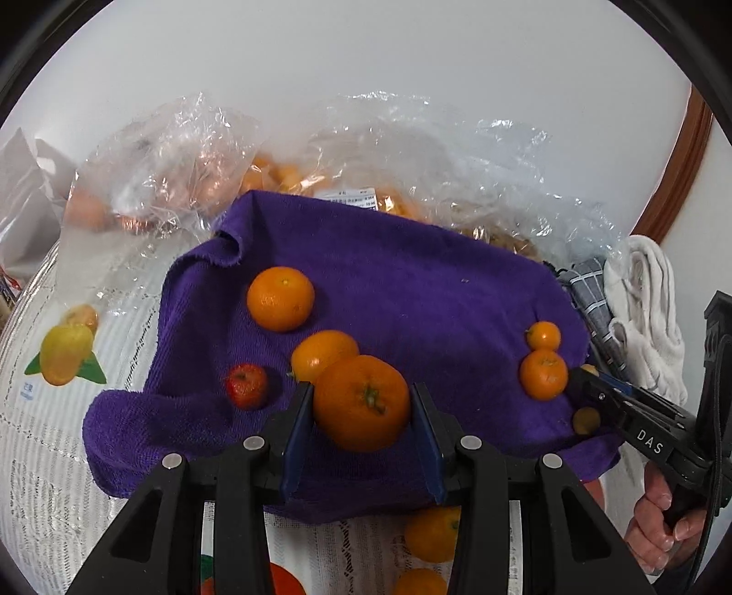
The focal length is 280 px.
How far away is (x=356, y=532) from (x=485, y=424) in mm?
103

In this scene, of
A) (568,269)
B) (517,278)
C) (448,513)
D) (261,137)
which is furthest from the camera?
(568,269)

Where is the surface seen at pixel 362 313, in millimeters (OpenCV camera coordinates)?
(1, -2, 191)

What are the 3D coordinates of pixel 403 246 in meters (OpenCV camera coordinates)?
(0.037, -0.061, 0.238)

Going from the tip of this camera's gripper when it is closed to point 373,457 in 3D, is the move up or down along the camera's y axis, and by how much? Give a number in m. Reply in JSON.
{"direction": "down", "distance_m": 0.036}

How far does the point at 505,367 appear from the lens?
194mm

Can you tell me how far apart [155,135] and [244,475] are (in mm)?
266

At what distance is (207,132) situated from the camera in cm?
17.8

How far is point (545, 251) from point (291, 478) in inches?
16.57

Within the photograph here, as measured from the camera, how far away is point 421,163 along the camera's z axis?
0.842ft

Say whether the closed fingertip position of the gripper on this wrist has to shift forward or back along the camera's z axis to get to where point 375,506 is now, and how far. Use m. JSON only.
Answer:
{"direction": "back", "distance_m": 0.038}

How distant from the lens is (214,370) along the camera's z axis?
13.0cm

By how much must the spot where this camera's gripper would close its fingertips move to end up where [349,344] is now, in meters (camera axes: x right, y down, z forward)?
(-0.006, -0.021, 0.010)

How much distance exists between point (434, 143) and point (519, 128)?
98mm

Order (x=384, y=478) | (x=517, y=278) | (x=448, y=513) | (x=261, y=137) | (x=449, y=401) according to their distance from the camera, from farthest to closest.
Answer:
1. (x=517, y=278)
2. (x=261, y=137)
3. (x=449, y=401)
4. (x=384, y=478)
5. (x=448, y=513)

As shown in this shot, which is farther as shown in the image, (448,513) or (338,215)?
(338,215)

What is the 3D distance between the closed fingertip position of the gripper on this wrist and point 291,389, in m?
0.038

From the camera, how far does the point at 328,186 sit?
9.14 inches

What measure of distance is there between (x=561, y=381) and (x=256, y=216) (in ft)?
0.864

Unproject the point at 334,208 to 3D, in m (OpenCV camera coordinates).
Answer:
(-0.022, -0.089, 0.216)

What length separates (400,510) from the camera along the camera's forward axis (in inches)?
4.32

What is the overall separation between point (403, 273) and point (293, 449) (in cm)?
18.4

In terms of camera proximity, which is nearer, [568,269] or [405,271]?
[405,271]

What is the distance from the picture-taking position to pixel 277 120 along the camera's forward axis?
0.774ft

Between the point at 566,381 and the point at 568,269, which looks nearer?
the point at 566,381

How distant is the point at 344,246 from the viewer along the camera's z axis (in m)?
0.227

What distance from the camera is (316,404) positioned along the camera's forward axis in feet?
0.348
